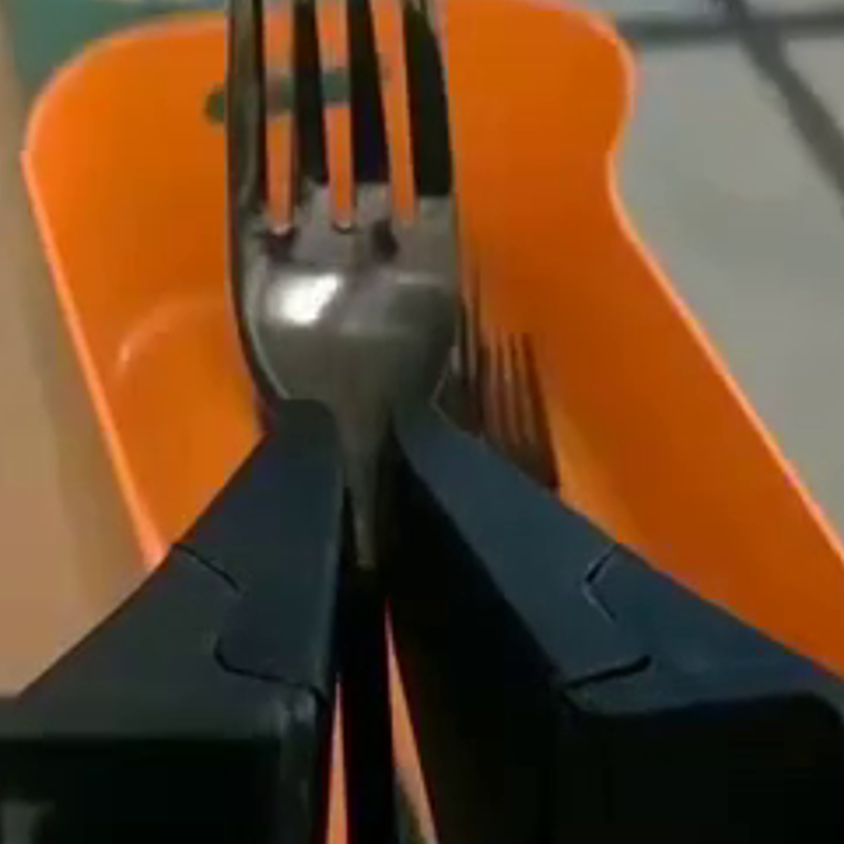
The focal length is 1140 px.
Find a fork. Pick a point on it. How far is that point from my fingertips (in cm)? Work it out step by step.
Where the fingertips would meet: pixel (384, 468), depth ~ 10.9 cm
Fork: pixel (344, 243), depth ~ 11.6 cm
Ahead = object depth - fingertip depth = 11.6 - 10.9 = 0.7 cm
Right of the fingertips ~ -0.3 cm
Down from the fingertips ~ -2.2 cm
Distance = sqrt(ahead**2 + right**2 + down**2) = sqrt(0.7**2 + (-0.3)**2 + (-2.2)**2) = 2.3 cm
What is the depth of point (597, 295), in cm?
37.0
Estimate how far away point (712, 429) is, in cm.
33.1
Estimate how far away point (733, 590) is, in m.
0.329
